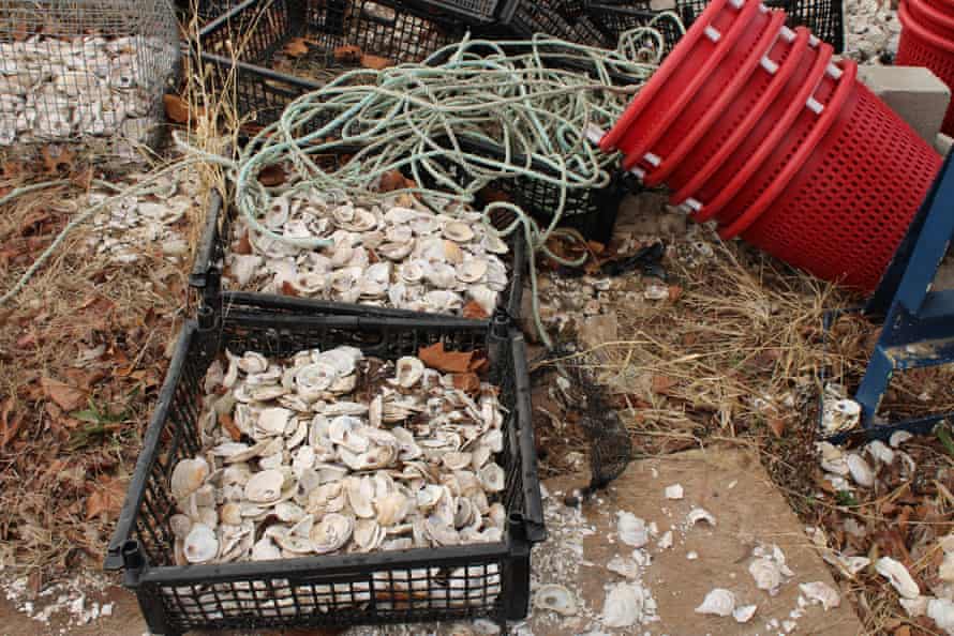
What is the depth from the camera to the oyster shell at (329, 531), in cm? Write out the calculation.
Edge pixels: (310, 533), (352, 533)
Real size parallel to the image plane: about 9.5 cm
Size in the image = 352 - 310 = 42 px
Focal length: about 850 px
Distance = focal length * real size / size in the image = 850 * 9.5 / 42 = 192.3 cm
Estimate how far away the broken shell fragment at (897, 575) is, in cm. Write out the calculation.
Edge pixels: (880, 558), (918, 596)
Real size parallel to the image plane: about 14.2 cm
Size in the image = sqrt((918 - 880)^2 + (596 - 558)^2) = 54 px
Distance = focal length * real size / size in the image = 850 * 14.2 / 54 = 223.5 cm
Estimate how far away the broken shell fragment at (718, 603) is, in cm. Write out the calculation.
Edge pixels: (695, 609), (734, 609)
Real size parallel to the image plane: about 9.7 cm
Size in the image = 734 - 695 = 39 px
Distance = focal length * real size / size in the image = 850 * 9.7 / 39 = 211.4 cm
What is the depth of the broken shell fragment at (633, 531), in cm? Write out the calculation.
Edge pixels: (631, 512), (632, 547)
Real size parallel to the image plane: about 9.1 cm
Size in the image = sqrt((632 - 631)^2 + (547 - 512)^2) = 35 px
Distance = focal length * real size / size in the image = 850 * 9.1 / 35 = 221.0 cm
